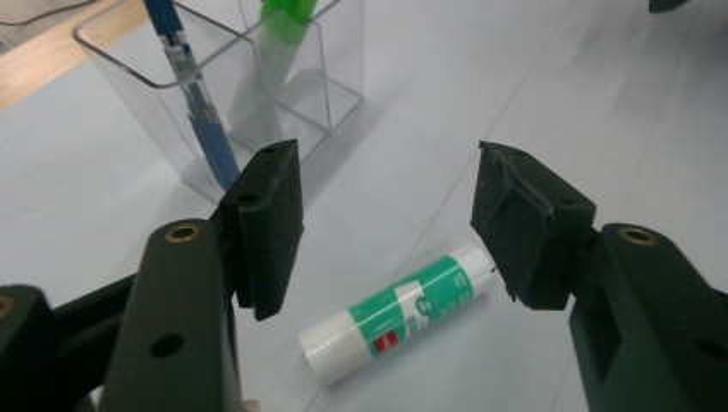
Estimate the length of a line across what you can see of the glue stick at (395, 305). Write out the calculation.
True size ~ 2.2 cm
Endpoints: (387, 289), (411, 333)
Size in the image = sqrt((411 - 387)**2 + (333 - 289)**2) = 50 px
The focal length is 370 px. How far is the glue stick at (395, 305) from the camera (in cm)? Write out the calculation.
Distance = focal length * true size / size in the image = 370 * 2.2 / 50 = 16.3 cm
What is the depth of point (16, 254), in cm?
20.8
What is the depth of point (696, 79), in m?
0.28
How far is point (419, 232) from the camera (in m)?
0.21
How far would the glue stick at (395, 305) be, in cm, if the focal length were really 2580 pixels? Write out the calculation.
Distance = focal length * true size / size in the image = 2580 * 2.2 / 50 = 113.5 cm
